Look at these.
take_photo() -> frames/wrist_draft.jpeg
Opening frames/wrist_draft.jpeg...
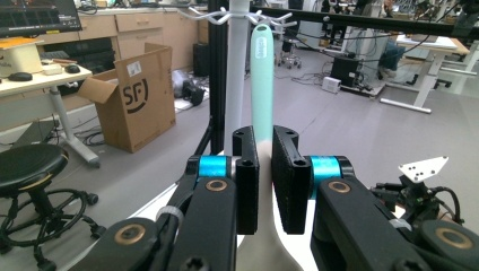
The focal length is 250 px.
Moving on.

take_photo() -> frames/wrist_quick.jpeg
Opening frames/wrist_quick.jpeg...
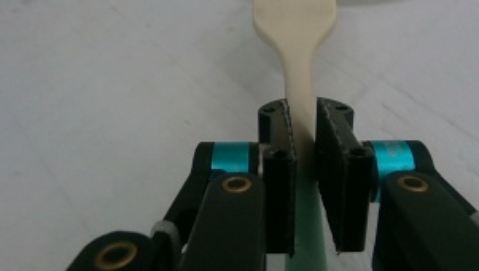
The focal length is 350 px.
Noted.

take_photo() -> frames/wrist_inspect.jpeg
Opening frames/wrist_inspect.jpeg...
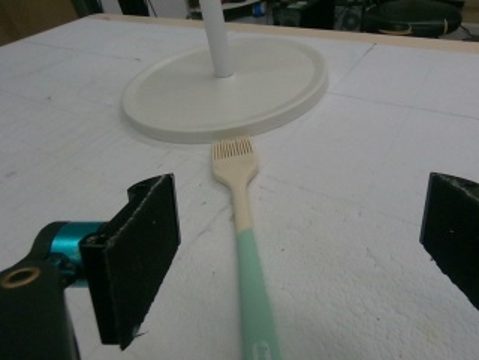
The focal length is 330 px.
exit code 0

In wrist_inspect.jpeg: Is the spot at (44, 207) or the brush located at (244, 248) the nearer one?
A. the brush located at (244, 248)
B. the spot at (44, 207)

A. the brush located at (244, 248)

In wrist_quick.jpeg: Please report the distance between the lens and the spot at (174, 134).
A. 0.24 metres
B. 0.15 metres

B. 0.15 metres

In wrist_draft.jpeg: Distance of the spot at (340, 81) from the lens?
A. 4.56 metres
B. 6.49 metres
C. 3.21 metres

C. 3.21 metres

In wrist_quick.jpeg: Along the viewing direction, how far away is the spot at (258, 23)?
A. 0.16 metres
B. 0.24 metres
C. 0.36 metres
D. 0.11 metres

D. 0.11 metres

